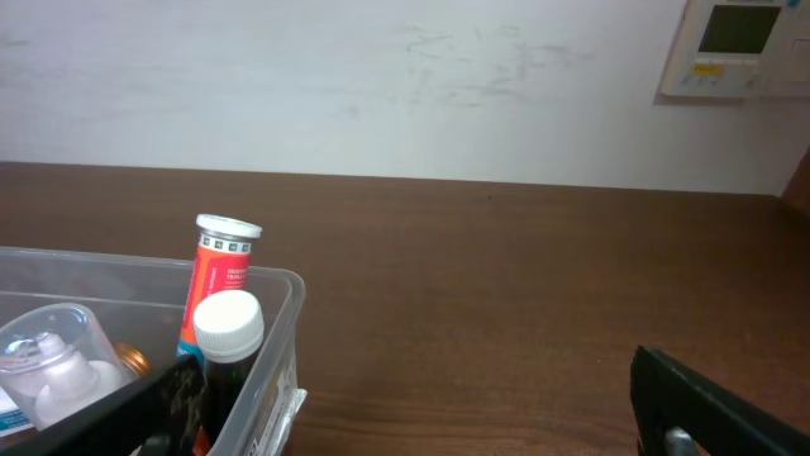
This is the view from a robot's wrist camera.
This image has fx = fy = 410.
Does the container near (130, 289) lie closer than 99 millimeters to the tips of the claw?
No.

Please say distance from gripper finger tip until the white bottle cap near (229, 321). Use millimeters. Digits only.
122

